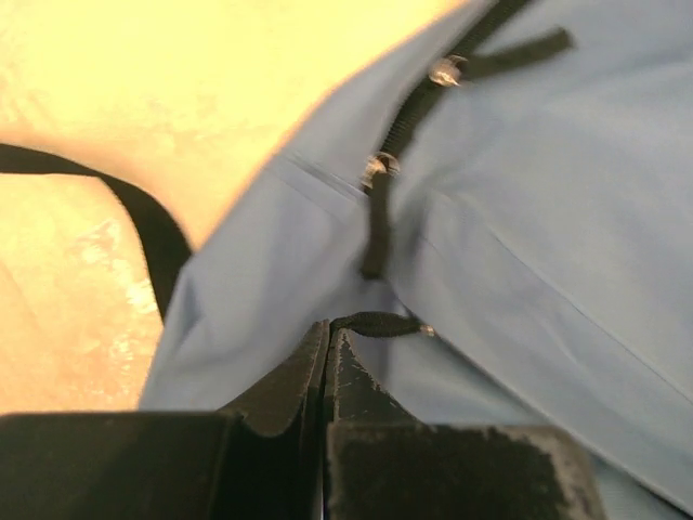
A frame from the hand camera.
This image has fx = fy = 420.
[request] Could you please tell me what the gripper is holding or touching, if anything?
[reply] The gripper's tips appear to be pinching the end of a small black fabric pull tab.
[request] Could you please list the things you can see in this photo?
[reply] Blue-grey fabric item, zip, pull tabs, black strap, gripper, tan surface.
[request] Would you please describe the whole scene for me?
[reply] A blue-grey fabric item, possibly a bag, lies on a mottled tan or yellowish surface. It has a black zip with metal sliders and dark pull tabs, and a black strap curves across the surface on the left. The dark jaws of a gripper reach in from the bottom of the view.
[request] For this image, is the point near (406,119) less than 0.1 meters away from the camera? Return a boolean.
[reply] False
